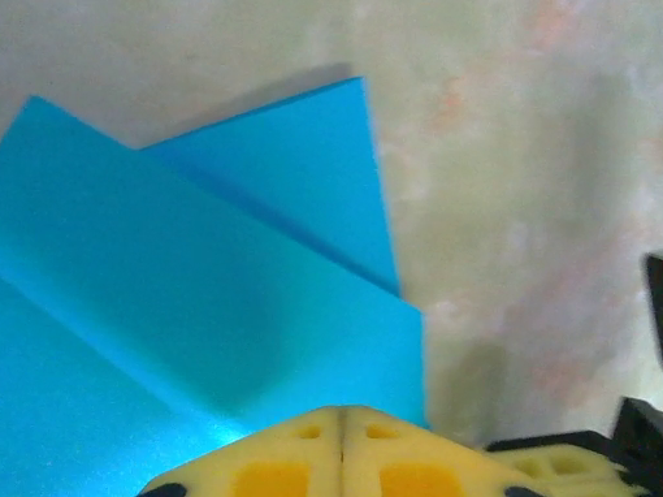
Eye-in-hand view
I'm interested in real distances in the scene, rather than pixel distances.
The straight-line distance between point x=620, y=47 and point x=356, y=212 is 5.3 inches.
Comparing how far point x=135, y=461 and point x=637, y=377 are from the camera, the farther is point x=637, y=377.
Between point x=620, y=47 and point x=356, y=212, the one that comes first in depth is point x=356, y=212.
The 3D distance between point x=537, y=146 and point x=622, y=255 comes to 3.7 inches.
The range from the camera to point x=498, y=116 is 5.6 inches.
Comparing point x=622, y=255 and point x=537, y=146, the more distant object is point x=622, y=255.
The distance from point x=498, y=116 to point x=637, y=377 is 7.9 inches.
